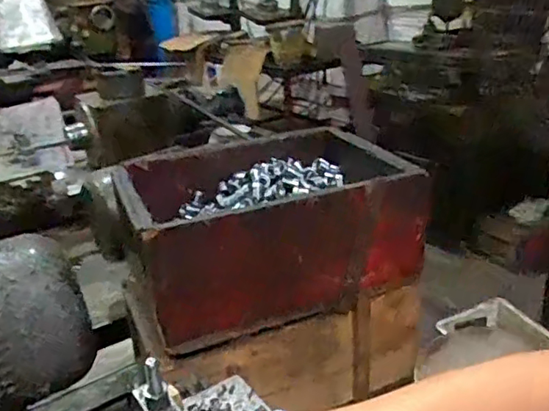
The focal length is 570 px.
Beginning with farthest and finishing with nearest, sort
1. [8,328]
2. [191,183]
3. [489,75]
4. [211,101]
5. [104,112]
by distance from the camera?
[489,75] > [211,101] > [104,112] > [191,183] > [8,328]

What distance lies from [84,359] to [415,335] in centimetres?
42.9

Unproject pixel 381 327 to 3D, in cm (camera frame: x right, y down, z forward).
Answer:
(14.2, 16.2, 76.1)

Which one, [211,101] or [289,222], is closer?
[289,222]

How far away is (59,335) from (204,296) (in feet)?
0.548

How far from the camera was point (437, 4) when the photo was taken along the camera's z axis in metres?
2.616

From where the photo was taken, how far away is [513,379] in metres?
0.349

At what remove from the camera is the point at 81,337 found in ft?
2.147

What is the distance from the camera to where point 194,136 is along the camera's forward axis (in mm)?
1406

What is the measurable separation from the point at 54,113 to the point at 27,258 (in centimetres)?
227.8

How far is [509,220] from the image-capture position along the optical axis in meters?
2.601

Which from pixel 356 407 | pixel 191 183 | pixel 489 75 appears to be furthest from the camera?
pixel 489 75

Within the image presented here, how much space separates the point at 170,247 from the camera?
1.945ft

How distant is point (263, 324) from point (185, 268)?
0.410ft

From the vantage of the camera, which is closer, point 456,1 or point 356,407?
point 356,407

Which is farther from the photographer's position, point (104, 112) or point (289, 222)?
point (104, 112)

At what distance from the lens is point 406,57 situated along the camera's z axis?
273.9cm

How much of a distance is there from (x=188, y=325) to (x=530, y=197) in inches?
92.90

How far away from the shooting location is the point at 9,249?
0.654 m

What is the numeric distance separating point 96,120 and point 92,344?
2.400ft

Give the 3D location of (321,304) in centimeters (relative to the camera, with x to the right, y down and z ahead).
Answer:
(5.8, 12.1, 70.3)

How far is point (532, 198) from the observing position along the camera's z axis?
262.4cm

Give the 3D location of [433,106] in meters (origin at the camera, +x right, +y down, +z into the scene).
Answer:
(0.756, -0.471, 2.734)
